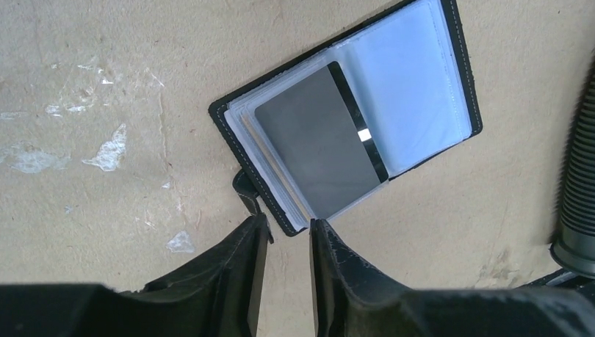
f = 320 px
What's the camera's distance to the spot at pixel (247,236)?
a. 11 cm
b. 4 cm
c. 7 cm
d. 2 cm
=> a.
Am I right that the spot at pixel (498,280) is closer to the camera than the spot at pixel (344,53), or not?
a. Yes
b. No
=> b.
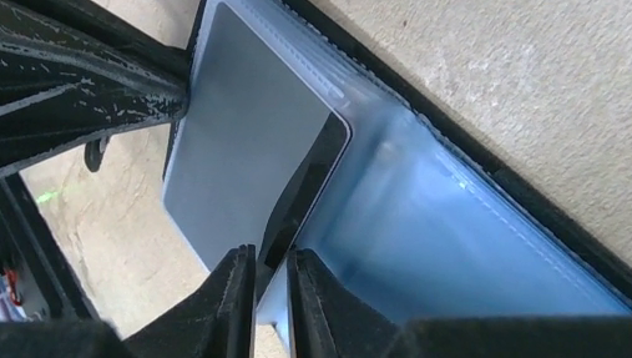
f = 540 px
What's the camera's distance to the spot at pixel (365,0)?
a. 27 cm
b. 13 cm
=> b.
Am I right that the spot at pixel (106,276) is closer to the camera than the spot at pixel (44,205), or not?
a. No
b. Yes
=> b.
